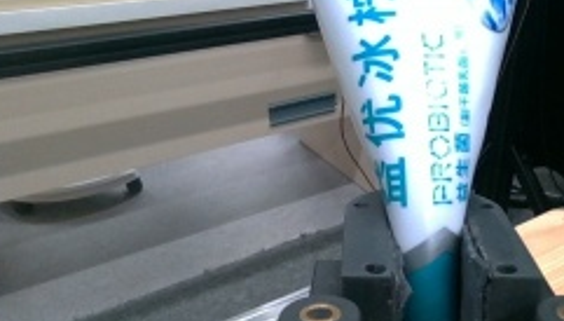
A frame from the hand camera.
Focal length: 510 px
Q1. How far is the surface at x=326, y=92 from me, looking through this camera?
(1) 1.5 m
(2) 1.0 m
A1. (1)

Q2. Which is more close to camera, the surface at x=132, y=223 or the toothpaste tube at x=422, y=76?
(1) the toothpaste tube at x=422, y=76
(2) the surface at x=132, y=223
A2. (1)

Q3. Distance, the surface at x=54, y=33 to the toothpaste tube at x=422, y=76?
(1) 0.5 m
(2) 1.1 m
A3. (2)

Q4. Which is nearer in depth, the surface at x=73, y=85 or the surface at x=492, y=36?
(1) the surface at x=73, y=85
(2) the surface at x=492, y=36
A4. (2)

